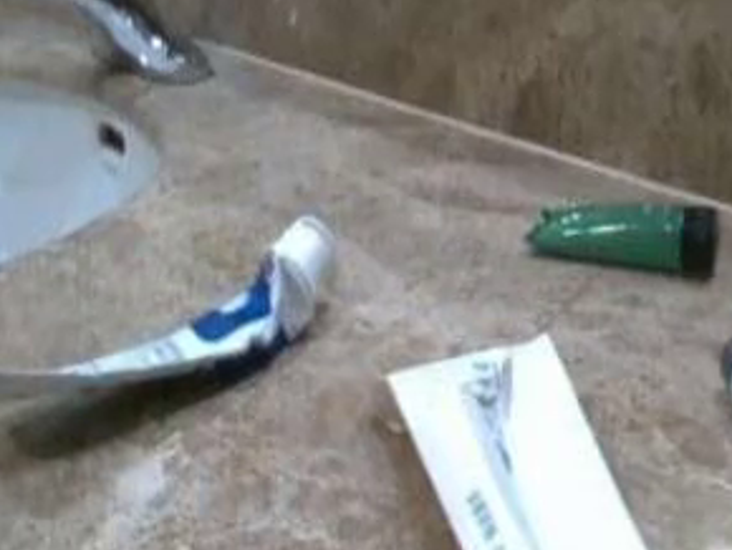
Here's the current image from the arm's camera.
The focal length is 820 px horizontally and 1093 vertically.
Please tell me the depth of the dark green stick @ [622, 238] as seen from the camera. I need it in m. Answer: 0.415 meters.
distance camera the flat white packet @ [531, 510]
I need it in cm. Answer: 26.5 centimeters.
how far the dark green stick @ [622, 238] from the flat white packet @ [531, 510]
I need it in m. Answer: 0.184 meters.
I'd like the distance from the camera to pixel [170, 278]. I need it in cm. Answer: 44.9 centimeters.
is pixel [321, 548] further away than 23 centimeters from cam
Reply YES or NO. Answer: YES.
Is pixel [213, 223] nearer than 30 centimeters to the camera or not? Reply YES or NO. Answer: NO.
